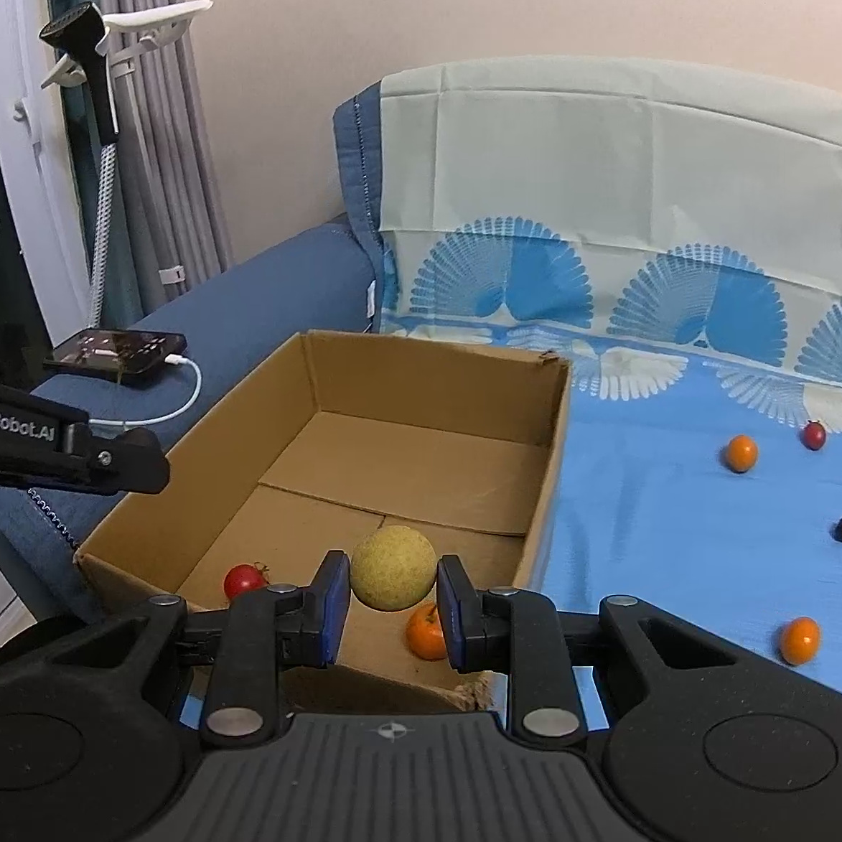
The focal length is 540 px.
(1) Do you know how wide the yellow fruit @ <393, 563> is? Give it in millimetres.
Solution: 21mm
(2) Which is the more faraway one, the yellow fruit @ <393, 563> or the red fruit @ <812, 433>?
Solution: the red fruit
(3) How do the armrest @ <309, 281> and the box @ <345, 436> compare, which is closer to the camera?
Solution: the box
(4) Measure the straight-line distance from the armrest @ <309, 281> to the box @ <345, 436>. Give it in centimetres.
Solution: 23.5cm
